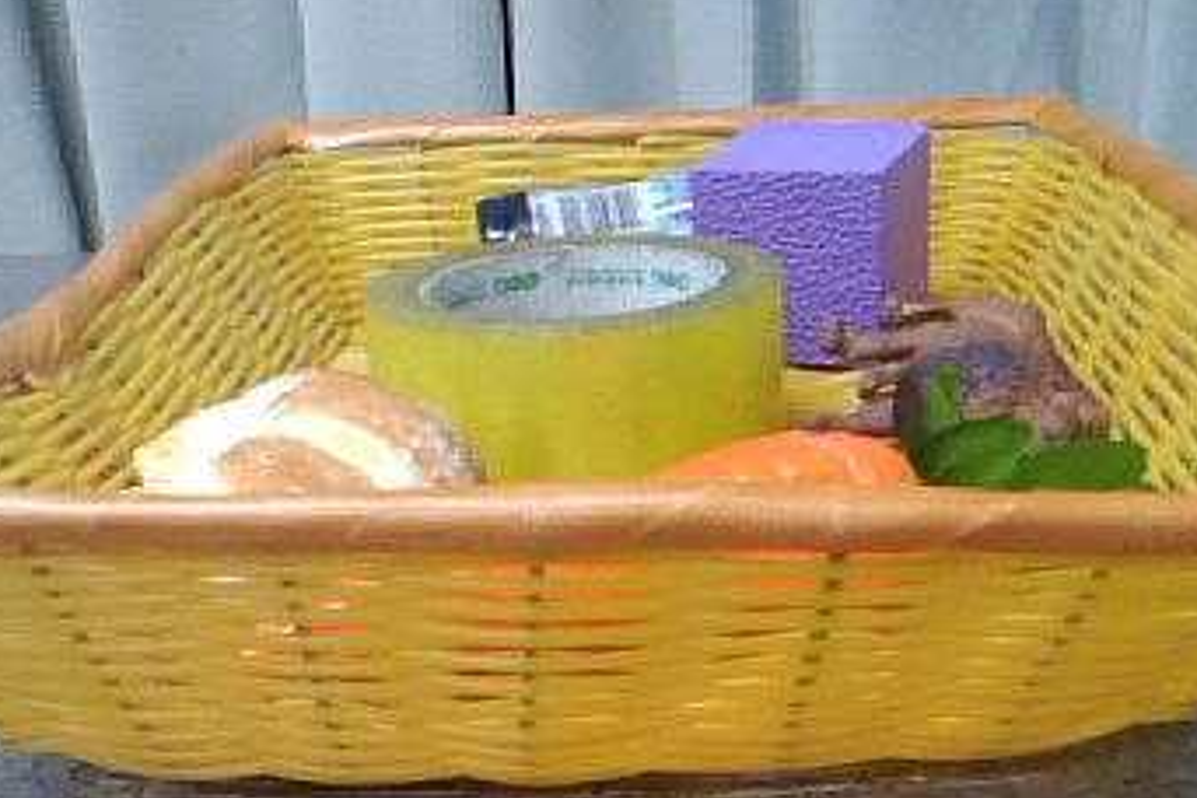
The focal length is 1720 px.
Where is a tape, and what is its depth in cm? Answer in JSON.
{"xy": [575, 351], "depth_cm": 40.4}
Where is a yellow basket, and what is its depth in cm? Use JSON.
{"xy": [593, 663], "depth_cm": 27.4}
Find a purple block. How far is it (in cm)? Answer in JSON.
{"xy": [820, 204], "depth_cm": 50.7}
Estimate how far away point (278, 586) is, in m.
0.26
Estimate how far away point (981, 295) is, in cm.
49.3
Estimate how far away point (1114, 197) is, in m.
0.49
